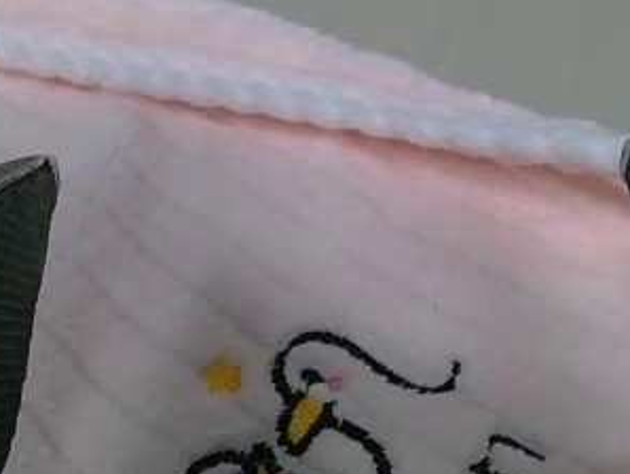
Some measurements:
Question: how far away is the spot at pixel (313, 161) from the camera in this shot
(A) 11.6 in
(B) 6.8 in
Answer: (B)

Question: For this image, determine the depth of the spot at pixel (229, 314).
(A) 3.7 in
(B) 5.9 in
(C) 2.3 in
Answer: (B)

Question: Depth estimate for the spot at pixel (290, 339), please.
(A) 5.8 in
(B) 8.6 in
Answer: (A)

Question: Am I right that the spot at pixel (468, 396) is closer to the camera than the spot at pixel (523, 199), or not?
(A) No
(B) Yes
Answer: (B)

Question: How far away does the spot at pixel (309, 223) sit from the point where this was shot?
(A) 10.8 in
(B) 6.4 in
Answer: (B)

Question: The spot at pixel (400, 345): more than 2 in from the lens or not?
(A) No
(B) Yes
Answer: (B)

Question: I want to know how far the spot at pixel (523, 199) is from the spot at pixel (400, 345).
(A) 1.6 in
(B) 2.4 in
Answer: (A)

